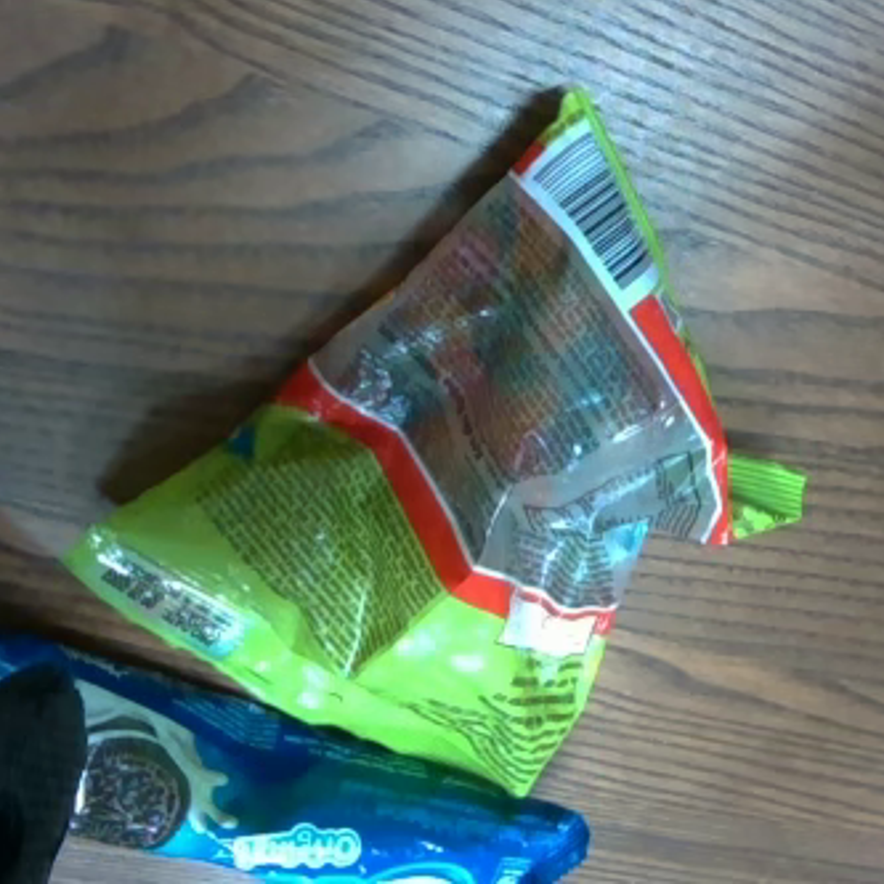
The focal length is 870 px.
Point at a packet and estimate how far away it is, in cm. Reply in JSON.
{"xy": [380, 556], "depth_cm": 20.1}
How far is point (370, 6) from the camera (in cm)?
19.6
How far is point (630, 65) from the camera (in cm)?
21.0
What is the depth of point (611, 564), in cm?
23.3
